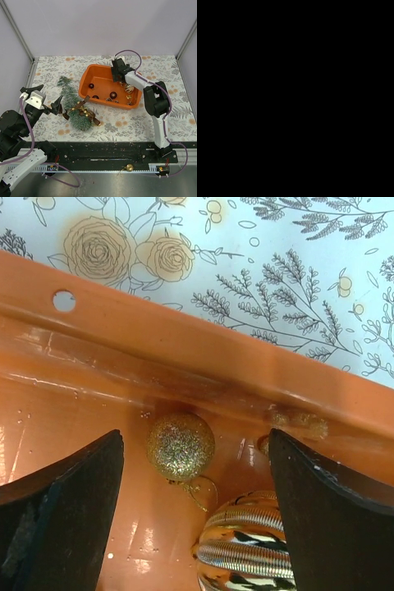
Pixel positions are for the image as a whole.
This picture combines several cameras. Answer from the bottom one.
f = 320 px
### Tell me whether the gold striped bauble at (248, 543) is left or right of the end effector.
right

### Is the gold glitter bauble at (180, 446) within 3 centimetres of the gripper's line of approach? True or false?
true

